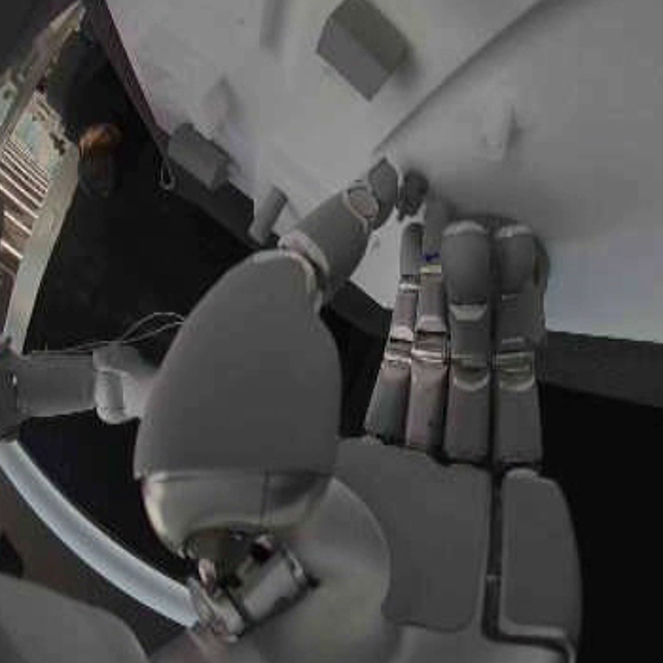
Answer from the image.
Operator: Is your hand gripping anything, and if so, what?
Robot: Nothing that can be clearly seen
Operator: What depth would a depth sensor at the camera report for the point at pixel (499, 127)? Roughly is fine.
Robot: The distance between the lens and the point at pixel (499, 127) is 56 mm.
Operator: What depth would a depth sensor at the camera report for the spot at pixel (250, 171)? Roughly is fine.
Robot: The range from the camera to the spot at pixel (250, 171) is 217 mm.
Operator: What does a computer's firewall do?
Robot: Filters network traffic
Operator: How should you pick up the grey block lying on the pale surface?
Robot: Place your thumb and fingers on opposite sides of it and squeeze gently before lifting.
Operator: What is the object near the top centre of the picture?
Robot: A grey block
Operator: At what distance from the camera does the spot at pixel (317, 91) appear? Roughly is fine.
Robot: From where the picture was taken, the spot at pixel (317, 91) is about 94 mm away.
